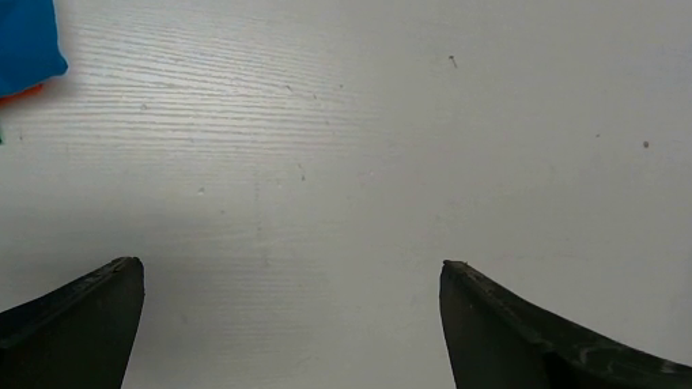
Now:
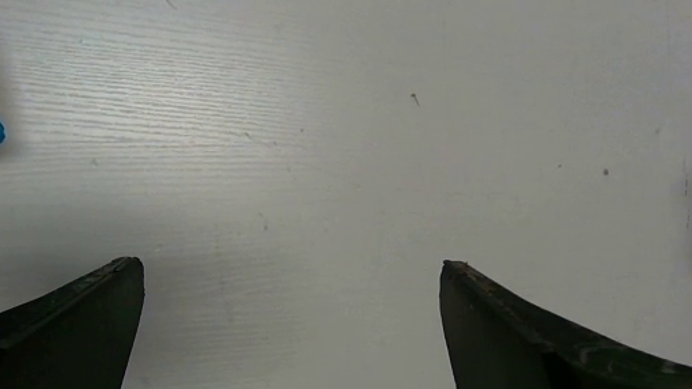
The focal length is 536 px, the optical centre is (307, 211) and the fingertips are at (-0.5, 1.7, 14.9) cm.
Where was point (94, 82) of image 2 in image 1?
[147, 30]
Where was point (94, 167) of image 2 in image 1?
[144, 111]
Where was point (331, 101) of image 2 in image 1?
[370, 58]
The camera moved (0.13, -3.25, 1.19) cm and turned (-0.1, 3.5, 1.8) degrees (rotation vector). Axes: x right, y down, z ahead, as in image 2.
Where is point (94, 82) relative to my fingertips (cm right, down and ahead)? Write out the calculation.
In image 1: (147, 30)
Lens distortion: small
Corrected for the turn = (147, 30) rotated by (0.1, -3.5, -1.8) degrees = (105, 31)
Disparity in y = 31 − 82 = -51 px
Pixels from centre = 31 − 211 = -180 px
Depth = (focal length × move down − pixels from centre × move ahead) ÷ disparity = (536 × (-3.25) − (-180) × 1.19) ÷ (-51) = (-1742 − (-214.2)) ÷ (-51) = -1527.8 ÷ (-51) = 30.0 cm
Right of the camera = (x − centre x) × depth ÷ focal length = (94 − 307) × 30.0 ÷ 536 = -11.9 cm
Down from the camera = (y − centre y) × depth ÷ focal length = (82 − 211) × 30.0 ÷ 536 = -7.2 cm
Offset = (right, down, depth) − fingertips = (-11.9, -7.2, 30.0) − (-0.5, 1.7, 14.9) = (-11.4, -8.9, 15.1) cm
If I closed now, would that point be between the fingertips? no
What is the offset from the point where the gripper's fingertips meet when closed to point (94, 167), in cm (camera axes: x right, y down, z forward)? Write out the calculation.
In image 1: (144, 111)
Lens distortion: small
Corrected for the turn = (144, 111) rotated by (0.1, -3.5, -1.8) degrees = (104, 114)
Disparity in y = 114 − 167 = -53 px
Pixels from centre = 114 − 211 = -97 px
Depth = (focal length × move down − pixels from centre × move ahead) ÷ disparity = (536 × (-3.25) − (-97) × 1.19) ÷ (-53) = (-1742 − (-115.43)) ÷ (-53) = -1626.57 ÷ (-53) = 30.7 cm
Right of the camera = (x − centre x) × depth ÷ focal length = (94 − 307) × 30.7 ÷ 536 = -12.2 cm
Down from the camera = (y − centre y) × depth ÷ focal length = (167 − 211) × 30.7 ÷ 536 = -2.5 cm
Offset = (right, down, depth) − fingertips = (-12.2, -2.5, 30.7) − (-0.5, 1.7, 14.9) = (-11.7, -4.2, 15.8) cm
If I closed now, would that point be between the fingertips? no
